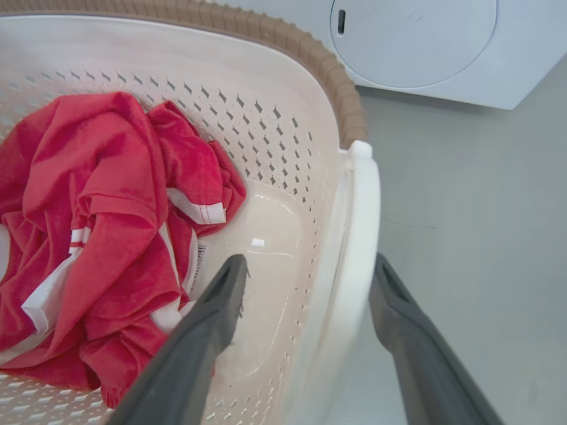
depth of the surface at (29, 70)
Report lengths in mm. It's 219 millimeters away.
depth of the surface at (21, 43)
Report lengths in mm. It's 203 millimeters away.
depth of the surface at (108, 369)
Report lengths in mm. It's 176 millimeters away.
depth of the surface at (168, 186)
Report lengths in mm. It's 233 millimeters away.
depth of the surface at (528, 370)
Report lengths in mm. It's 198 millimeters away.
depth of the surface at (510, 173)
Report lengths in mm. It's 253 millimeters away.
